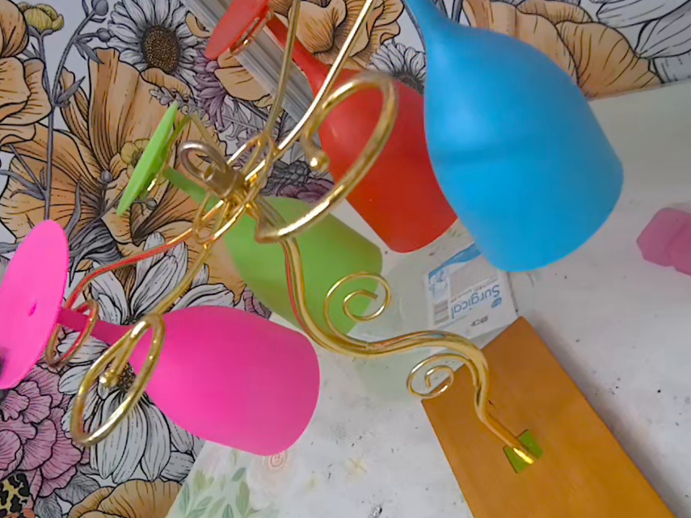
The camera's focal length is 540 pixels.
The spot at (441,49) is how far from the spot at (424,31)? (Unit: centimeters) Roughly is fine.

1 centimetre

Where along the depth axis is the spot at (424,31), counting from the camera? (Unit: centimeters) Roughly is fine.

26 centimetres

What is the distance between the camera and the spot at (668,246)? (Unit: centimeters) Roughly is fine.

44 centimetres

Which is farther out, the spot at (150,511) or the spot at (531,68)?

the spot at (150,511)

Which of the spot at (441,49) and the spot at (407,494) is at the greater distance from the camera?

the spot at (407,494)

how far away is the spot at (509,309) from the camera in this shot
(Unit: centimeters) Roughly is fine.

52 centimetres

